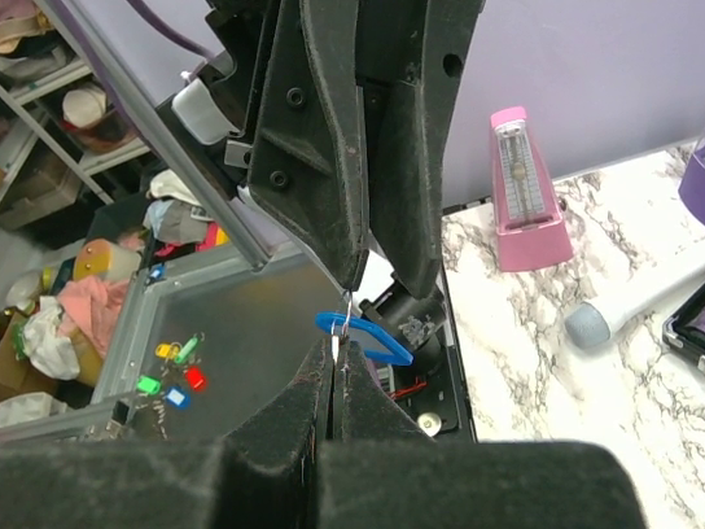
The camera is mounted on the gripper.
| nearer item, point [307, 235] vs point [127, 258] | Point [307, 235]. |
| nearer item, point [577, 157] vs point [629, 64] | Point [629, 64]. |
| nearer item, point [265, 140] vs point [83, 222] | Point [265, 140]. |
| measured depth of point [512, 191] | 600 mm. |
